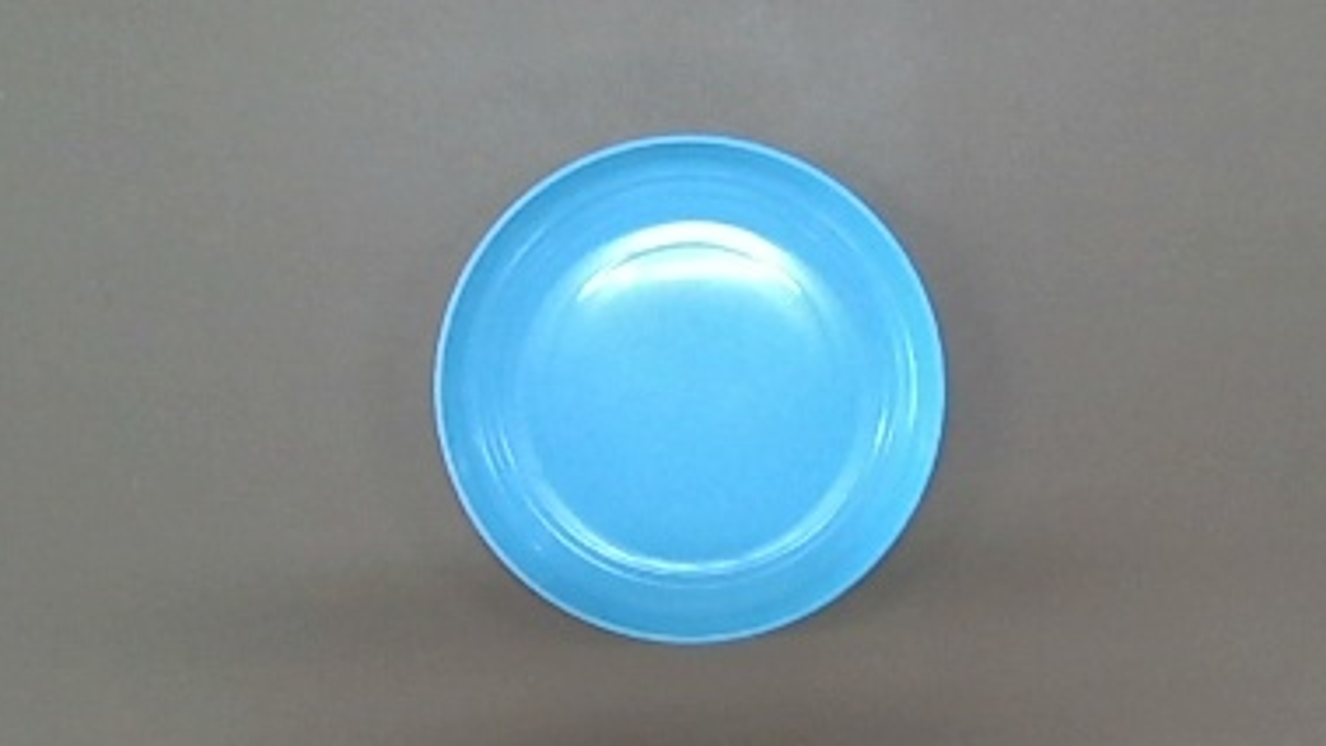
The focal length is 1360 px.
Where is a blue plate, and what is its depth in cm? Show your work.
Position in the image: (687, 373)
Endpoints: (435, 390), (942, 390)
Size in pixels = 942 - 435 = 507 px
True size ~ 19.7 cm
Distance from the camera = focal length * true size / size in pixels = 1360 * 19.7 / 507 = 52.8 cm
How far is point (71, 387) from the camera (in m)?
0.536
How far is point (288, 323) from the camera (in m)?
0.536
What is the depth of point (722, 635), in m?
0.539
